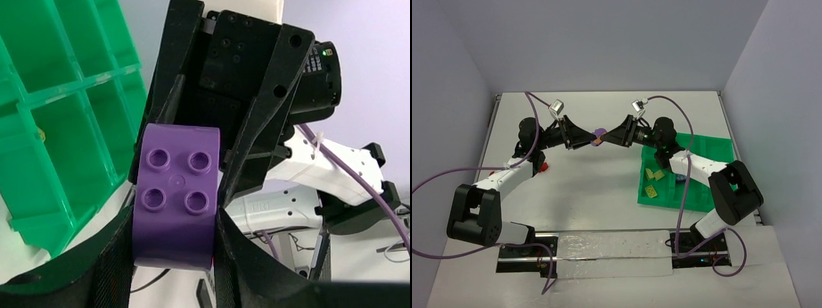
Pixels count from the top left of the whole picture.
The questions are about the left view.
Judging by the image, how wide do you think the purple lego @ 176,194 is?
0.031 metres.
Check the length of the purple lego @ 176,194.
0.056 metres.
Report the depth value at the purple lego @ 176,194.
0.129 metres.
